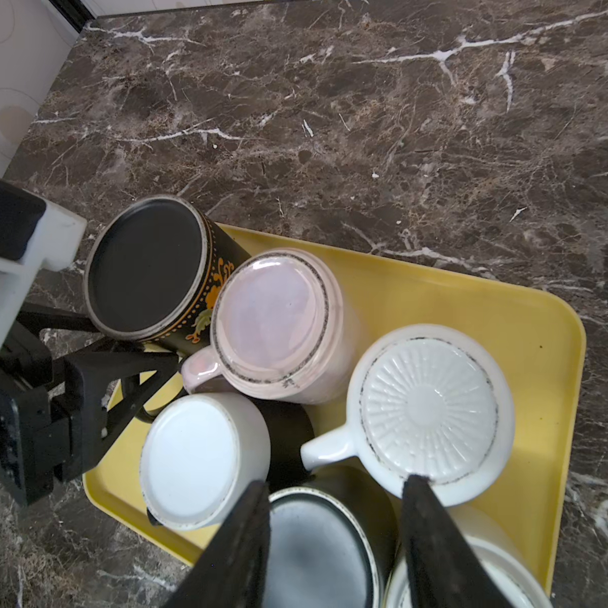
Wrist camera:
**If the gripper needs to reach the white mug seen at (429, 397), does it go right or left from the camera's viewpoint?**
right

**Which side of the gripper, right or left, faces away from the white mug in the camera image?**
left

